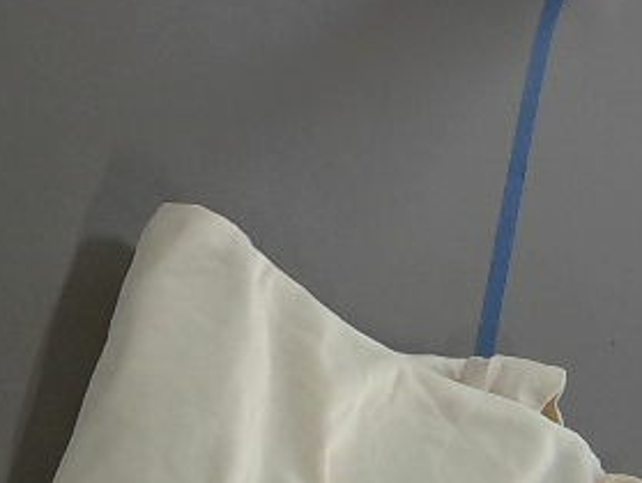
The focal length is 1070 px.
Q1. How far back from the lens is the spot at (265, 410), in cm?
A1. 37.6 centimetres

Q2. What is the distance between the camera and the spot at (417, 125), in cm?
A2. 45.5 centimetres

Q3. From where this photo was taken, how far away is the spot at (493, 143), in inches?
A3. 18.9 inches

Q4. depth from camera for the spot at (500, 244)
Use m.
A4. 0.468 metres

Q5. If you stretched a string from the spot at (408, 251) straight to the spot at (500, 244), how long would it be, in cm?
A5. 5.2 centimetres

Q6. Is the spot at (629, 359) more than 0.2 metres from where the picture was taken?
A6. yes

